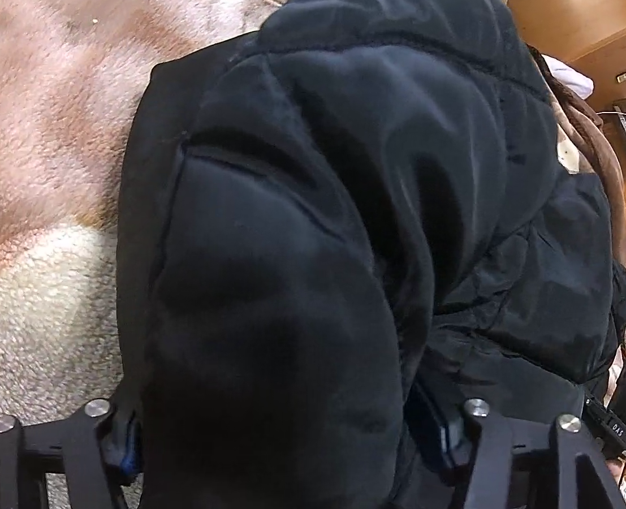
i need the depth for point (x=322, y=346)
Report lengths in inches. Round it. It's 3in away.
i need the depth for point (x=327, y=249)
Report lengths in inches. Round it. It's 3in away.
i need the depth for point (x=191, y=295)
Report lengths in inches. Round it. It's 3in away.
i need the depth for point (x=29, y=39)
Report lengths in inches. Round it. It's 4in away.
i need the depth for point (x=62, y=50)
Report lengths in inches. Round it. It's 4in away.
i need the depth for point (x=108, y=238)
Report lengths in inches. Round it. It's 5in away.
